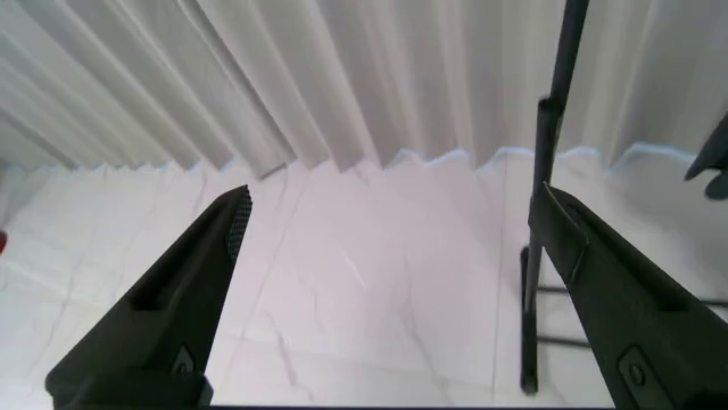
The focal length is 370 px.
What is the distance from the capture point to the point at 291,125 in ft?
4.77

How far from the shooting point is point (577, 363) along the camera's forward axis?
936 millimetres

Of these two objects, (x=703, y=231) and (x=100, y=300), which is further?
(x=100, y=300)

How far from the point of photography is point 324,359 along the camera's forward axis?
1.14 m

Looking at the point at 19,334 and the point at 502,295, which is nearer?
the point at 502,295

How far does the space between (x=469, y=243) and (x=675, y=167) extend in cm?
68.2

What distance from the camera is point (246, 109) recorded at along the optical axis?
146.6 cm

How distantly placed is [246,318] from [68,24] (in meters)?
1.24

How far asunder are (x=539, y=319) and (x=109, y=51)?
172.1 centimetres

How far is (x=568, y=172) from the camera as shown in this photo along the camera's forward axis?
4.140ft

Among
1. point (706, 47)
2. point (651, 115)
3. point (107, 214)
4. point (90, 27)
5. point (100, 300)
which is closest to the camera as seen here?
point (706, 47)

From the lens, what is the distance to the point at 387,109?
1.34 m

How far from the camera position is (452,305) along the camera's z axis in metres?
1.12

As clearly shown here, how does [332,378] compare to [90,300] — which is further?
[90,300]

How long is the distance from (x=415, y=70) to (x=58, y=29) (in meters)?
1.31

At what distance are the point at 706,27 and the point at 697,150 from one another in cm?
41.0

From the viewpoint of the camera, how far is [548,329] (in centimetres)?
100.0

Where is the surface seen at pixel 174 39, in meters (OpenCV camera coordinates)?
(-0.642, -0.578, 1.267)

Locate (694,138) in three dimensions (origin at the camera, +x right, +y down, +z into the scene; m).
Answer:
(1.015, -0.209, 1.114)

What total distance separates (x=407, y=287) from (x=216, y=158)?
114.3 cm

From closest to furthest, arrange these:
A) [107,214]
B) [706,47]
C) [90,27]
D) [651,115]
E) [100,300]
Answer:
1. [706,47]
2. [651,115]
3. [90,27]
4. [100,300]
5. [107,214]

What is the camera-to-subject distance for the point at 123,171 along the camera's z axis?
204.7 centimetres

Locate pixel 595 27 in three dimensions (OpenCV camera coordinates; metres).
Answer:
(0.607, -0.463, 0.947)
